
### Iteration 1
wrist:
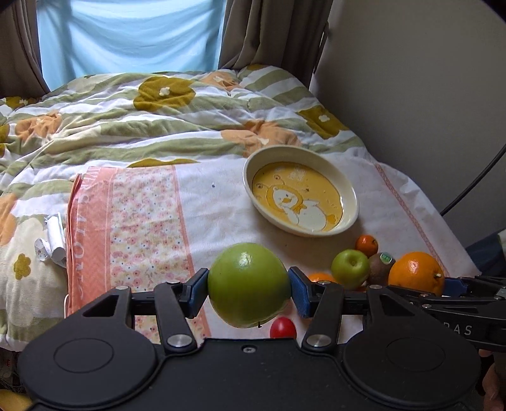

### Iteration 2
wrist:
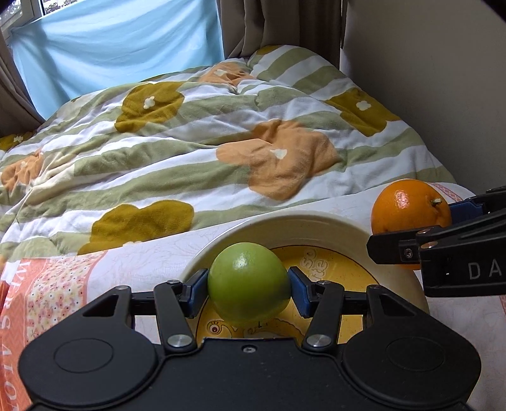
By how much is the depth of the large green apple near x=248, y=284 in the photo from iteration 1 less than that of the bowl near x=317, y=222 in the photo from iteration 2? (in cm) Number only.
7

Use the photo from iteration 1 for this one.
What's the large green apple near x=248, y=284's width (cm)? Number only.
5

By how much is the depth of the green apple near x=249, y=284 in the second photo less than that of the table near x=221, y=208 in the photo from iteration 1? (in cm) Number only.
23

